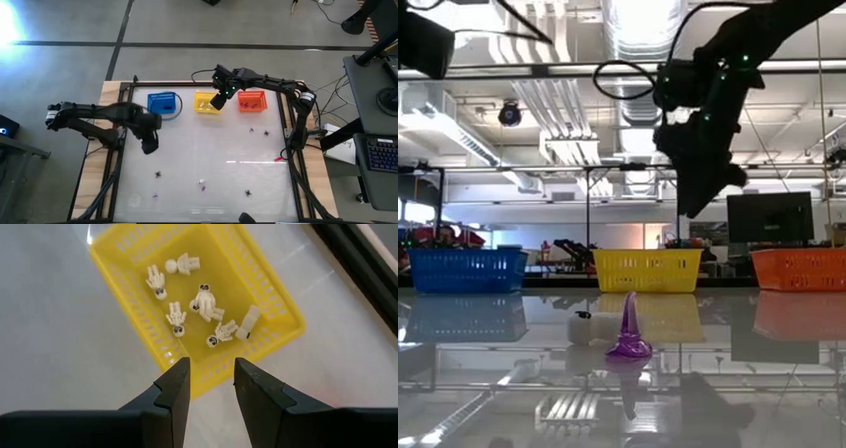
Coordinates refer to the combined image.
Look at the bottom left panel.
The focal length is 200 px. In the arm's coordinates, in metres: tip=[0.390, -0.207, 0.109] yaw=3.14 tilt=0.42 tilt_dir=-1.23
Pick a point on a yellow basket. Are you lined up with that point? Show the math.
Yellow basket: pixel (124, 292)
Spot straight below the gripper: (222, 357)
Gap right in the picture ≈ -0.081 m
Gap up in the picture ≈ 0.055 m
Picture right, in the arm's axes = (cos(yaw), sin(yaw)) = (cos(3.14), sin(3.14)) = (-1.000, 0.002)
Picture up, in the arm's axes = (-sin(yaw), cos(yaw)) = (-0.002, -1.000)
Move = gap right × picture right + gap up × picture up = -0.081 × (-1.000, 0.002) + 0.055 × (-0.002, -1.000) = (0.081, -0.055) m
New position = tip + move = (0.390, -0.207) + (0.081, -0.055) = (0.471, -0.262) m
Length of the move = √(0.081² + (-0.055)²) = 0.098 m
Lined up (within 0.02 m)? 0.098 ≥ 0.02, so no
